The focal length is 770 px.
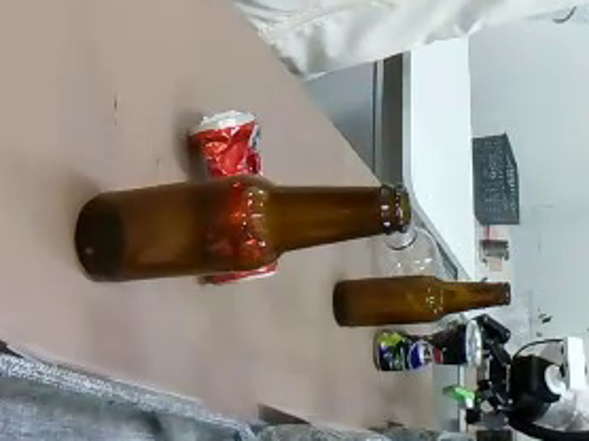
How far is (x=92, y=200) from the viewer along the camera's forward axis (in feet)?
1.479

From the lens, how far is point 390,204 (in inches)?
15.46

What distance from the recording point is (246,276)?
0.608m

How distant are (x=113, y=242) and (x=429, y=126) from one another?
103.0 centimetres

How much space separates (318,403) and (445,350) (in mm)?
286

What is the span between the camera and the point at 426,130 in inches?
54.58

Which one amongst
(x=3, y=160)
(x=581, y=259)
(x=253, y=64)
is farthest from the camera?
(x=581, y=259)

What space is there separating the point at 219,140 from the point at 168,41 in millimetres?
86

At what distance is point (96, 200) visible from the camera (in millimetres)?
448

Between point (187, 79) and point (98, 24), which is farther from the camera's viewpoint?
point (187, 79)

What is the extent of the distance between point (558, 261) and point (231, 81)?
3365mm

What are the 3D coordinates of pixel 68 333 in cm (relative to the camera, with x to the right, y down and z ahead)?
(-13.1, 6.3, 42.7)

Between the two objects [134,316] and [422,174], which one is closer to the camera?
[134,316]

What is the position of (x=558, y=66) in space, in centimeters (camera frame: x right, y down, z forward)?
(95.8, -58.3, 268.8)

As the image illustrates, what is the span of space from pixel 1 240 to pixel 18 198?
0.088 ft

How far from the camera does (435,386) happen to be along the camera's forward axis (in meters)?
1.231

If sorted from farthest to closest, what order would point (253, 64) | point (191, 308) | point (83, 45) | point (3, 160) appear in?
point (253, 64)
point (191, 308)
point (83, 45)
point (3, 160)

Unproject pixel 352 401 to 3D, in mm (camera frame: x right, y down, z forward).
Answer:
(65, 207, 861)

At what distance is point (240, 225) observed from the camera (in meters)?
0.405

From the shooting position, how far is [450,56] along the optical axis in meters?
1.651

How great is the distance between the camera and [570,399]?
946mm

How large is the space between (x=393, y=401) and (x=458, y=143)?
83.4 cm

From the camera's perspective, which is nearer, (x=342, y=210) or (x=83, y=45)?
(x=342, y=210)
